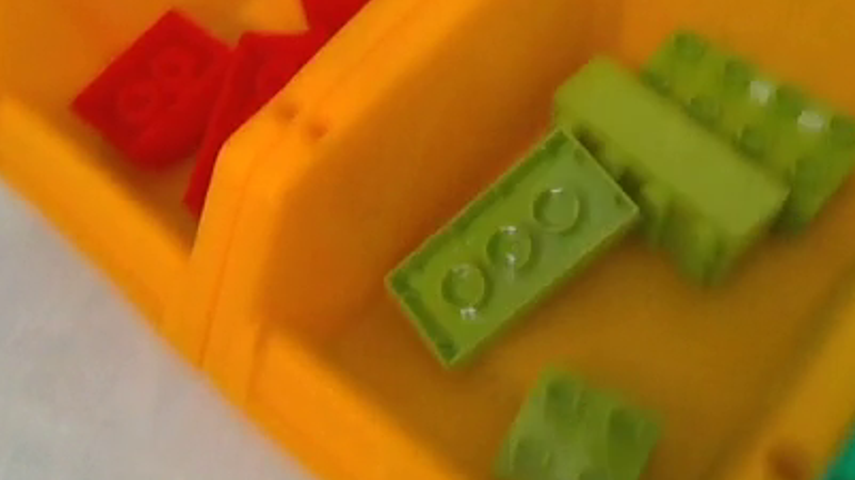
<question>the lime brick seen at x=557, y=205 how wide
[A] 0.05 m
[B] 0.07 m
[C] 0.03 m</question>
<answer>C</answer>
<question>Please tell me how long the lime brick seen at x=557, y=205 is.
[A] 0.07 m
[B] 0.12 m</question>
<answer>A</answer>
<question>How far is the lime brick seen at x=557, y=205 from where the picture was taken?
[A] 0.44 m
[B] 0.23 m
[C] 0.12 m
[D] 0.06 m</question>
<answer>B</answer>
